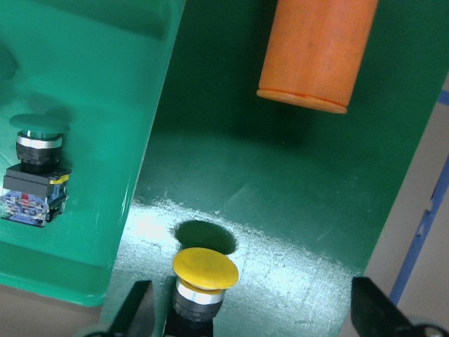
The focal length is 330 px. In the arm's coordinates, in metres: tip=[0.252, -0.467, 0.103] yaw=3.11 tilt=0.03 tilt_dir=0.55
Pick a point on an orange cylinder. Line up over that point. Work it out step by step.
Orange cylinder: at (318, 38)
Going straight down, the gripper lands at: (247, 255)
Offset right in the picture ≈ 0.030 m
Offset up in the picture ≈ 0.114 m
Picture right, in the arm's axes = (cos(yaw), sin(yaw)) = (cos(3.11), sin(3.11)) = (-1.000, 0.032)
Picture up, in the arm's axes = (-sin(yaw), cos(yaw)) = (-0.032, -1.000)
Move = offset right × picture right + offset up × picture up = 0.030 × (-1.000, 0.032) + 0.114 × (-0.032, -1.000) = (-0.034, -0.113) m
New position = tip + move = (0.252, -0.467) + (-0.034, -0.113) = (0.218, -0.580) m
Distance to move = √((-0.034)² + (-0.113)²) = 0.118 m
Already lined up (within 0.02 m)? 0.118 ≥ 0.02, so no
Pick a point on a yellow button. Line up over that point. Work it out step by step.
Yellow button: at (208, 269)
Going straight down, the gripper lands at: (247, 255)
Offset right in the picture ≈ -0.022 m
Offset up in the picture ≈ -0.001 m
Picture right, in the arm's axes = (cos(yaw), sin(yaw)) = (cos(3.11), sin(3.11)) = (-1.000, 0.032)
Picture up, in the arm's axes = (-sin(yaw), cos(yaw)) = (-0.032, -1.000)
Move = offset right × picture right + offset up × picture up = -0.022 × (-1.000, 0.032) + (-0.001) × (-0.032, -1.000) = (0.022, 0.000) m
New position = tip + move = (0.252, -0.467) + (0.022, 0.000) = (0.274, -0.467) m
Distance to move = √(0.022² + 0.000²) = 0.022 m
Already lined up (within 0.02 m)? 0.022 ≥ 0.02, so no
